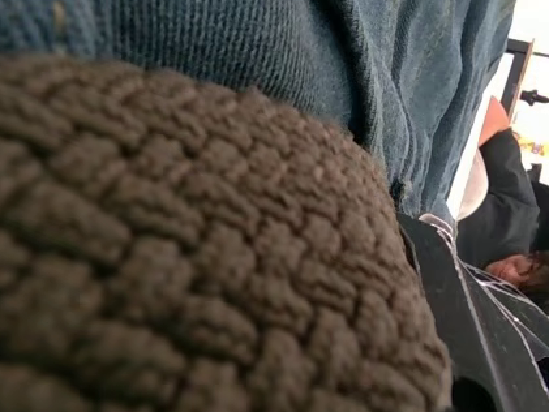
- Which is at a greater distance from the camera, the woven strap seen at (136,314) or point (437,90)?
= point (437,90)
- Do you think point (346,9) or point (343,202) is closer to the camera?
= point (343,202)
- How far is point (470,16) from where the picture was taken? [inches] Leave out the unit.
= 8
